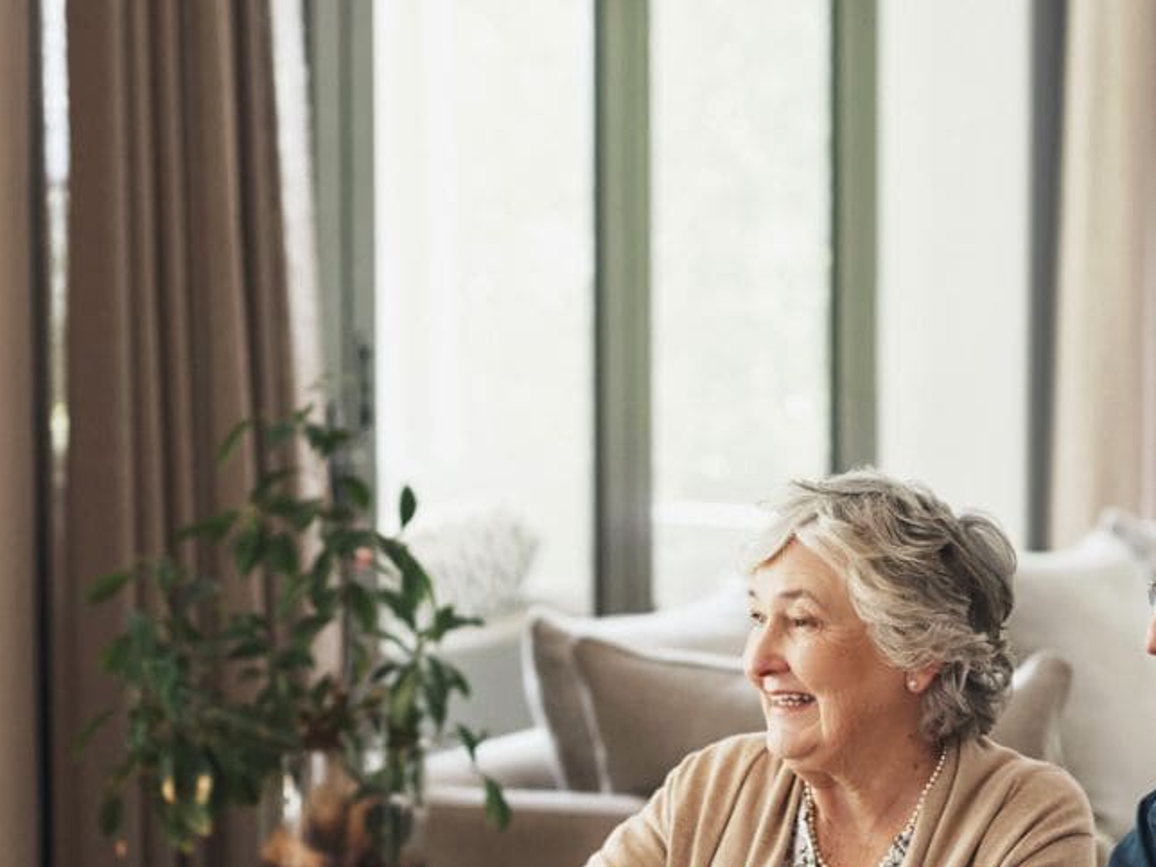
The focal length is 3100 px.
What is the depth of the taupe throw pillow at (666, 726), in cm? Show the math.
Edge pixels: (590, 716), (761, 716)
True span: about 24.7 cm
Apparent span = 761 - 590 = 171 px
Depth = focal length * true span / apparent span = 3100 * 24.7 / 171 = 447.8 cm
